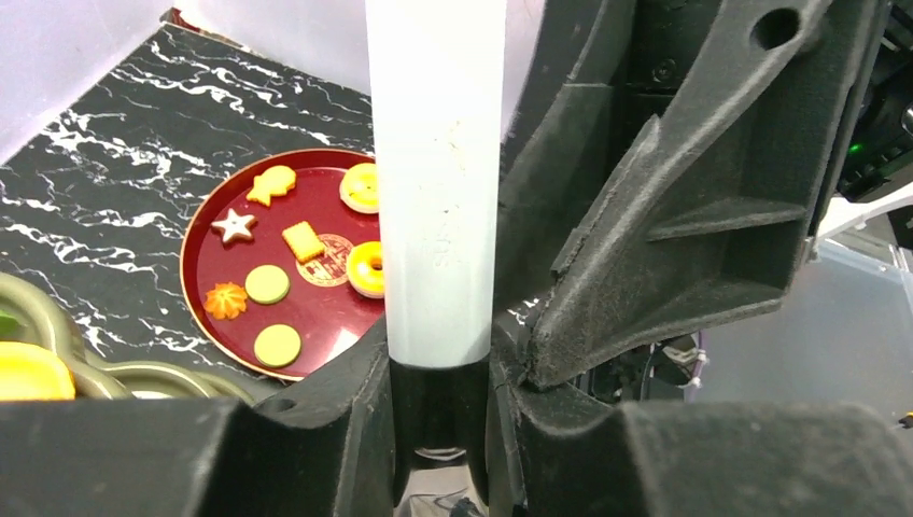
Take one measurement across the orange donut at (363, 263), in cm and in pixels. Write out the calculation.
Real size ~ 6.3 cm
Opposite edges: (365, 242), (365, 296)
Size in the image = 296 - 242 = 54 px
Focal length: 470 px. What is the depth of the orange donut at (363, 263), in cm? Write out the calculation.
Depth = focal length * real size / size in the image = 470 * 6.3 / 54 = 54.8 cm
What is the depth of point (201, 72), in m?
0.66
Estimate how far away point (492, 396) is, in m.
0.09
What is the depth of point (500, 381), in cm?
9.0
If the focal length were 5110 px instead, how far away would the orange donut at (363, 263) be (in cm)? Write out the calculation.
Depth = focal length * real size / size in the image = 5110 * 6.3 / 54 = 596.2 cm
